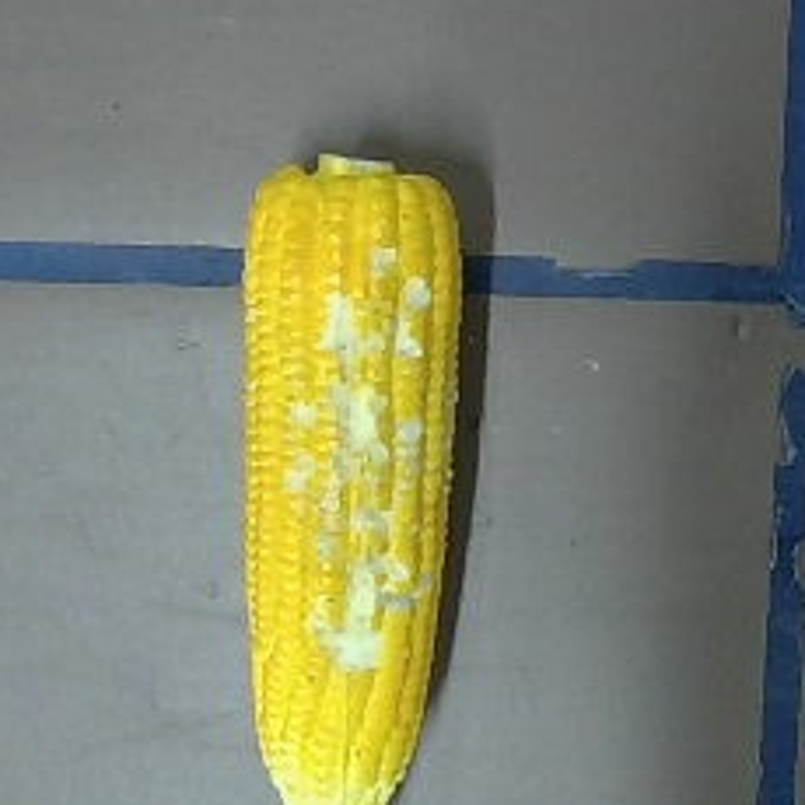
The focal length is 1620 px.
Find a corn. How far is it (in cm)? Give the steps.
Position in the image: (351, 239)
Opposite edges: (246, 521), (446, 521)
Apparent span = 446 - 246 = 200 px
Physical span: about 4.7 cm
Depth = focal length * physical span / apparent span = 1620 * 4.7 / 200 = 38.1 cm
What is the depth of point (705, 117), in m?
0.400
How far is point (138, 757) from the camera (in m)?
0.435
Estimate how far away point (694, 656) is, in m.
0.426
